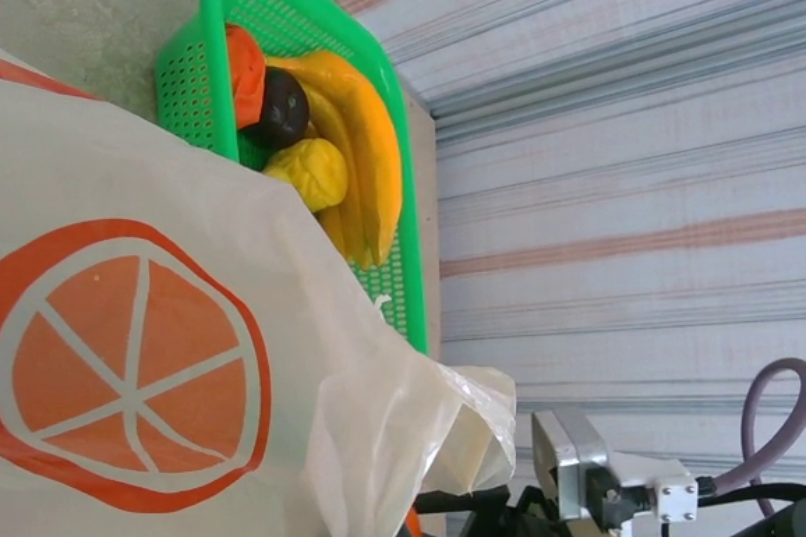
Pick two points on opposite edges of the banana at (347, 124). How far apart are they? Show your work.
True size ≈ 15.8 cm
Edges: (310, 53), (398, 220)
Apparent size = √((398 − 310)² + (220 − 53)²) = 189 px
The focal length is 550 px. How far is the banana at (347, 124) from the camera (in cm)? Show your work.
Depth = focal length × true size ÷ apparent size = 550 × 15.8 ÷ 189 = 46.0 cm
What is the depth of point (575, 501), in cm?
24.4
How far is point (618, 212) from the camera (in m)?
0.773
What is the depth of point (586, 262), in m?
0.791
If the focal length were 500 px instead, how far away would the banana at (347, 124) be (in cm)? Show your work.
Depth = focal length × true size ÷ apparent size = 500 × 15.8 ÷ 189 = 41.8 cm
